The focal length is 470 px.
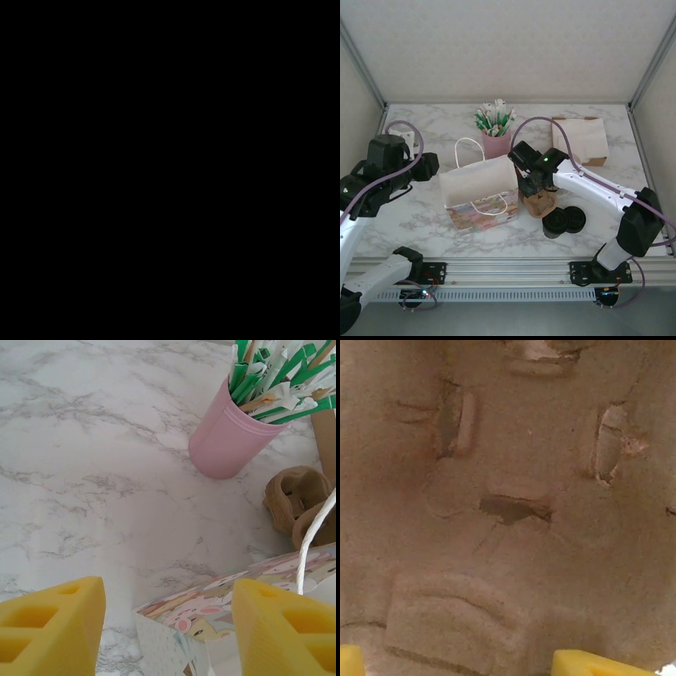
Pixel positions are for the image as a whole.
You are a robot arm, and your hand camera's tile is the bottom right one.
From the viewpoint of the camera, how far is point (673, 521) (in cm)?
9.6

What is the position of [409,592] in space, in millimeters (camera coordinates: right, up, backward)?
(-20, -17, -91)

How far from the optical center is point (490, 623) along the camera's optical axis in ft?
0.292

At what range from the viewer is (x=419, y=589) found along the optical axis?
0.091 meters

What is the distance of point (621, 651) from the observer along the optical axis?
0.091m

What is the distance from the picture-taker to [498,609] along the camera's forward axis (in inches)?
3.52

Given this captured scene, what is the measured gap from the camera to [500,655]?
89 mm

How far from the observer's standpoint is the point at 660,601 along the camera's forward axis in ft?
0.294

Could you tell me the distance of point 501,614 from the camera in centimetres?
8.9
